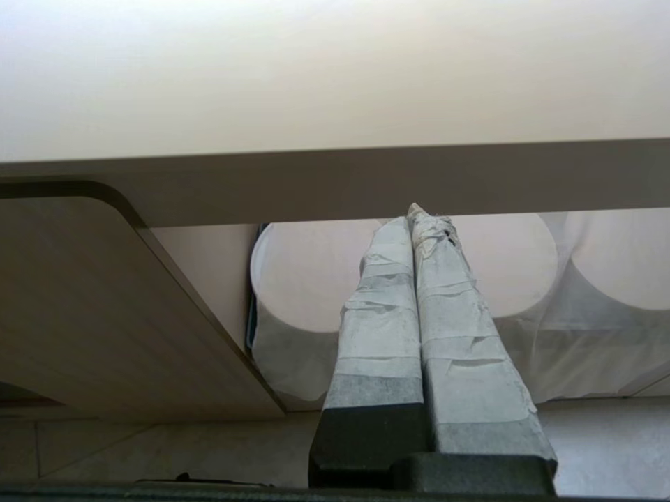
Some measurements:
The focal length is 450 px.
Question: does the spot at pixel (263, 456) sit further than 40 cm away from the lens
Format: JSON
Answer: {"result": true}

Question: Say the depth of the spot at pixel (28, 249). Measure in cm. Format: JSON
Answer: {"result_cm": 41}

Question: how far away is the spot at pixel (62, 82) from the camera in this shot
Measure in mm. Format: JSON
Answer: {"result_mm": 355}

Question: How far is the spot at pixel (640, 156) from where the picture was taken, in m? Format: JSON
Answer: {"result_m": 0.32}

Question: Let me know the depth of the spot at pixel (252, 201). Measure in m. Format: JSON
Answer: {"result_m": 0.38}

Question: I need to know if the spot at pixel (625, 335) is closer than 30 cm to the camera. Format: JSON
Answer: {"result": false}

